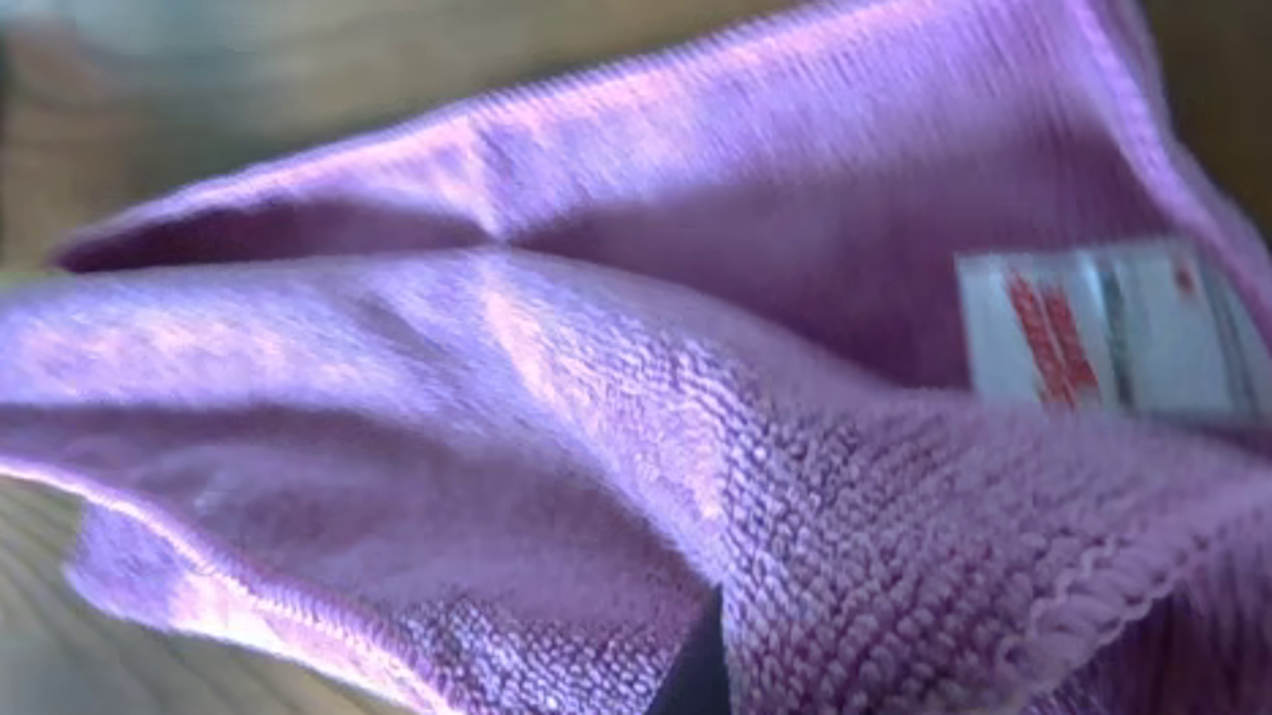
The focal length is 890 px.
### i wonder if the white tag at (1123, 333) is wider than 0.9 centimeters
yes

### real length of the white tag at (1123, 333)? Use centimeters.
It's about 3.4 centimeters long.

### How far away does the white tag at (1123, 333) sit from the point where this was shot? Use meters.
0.105 meters.

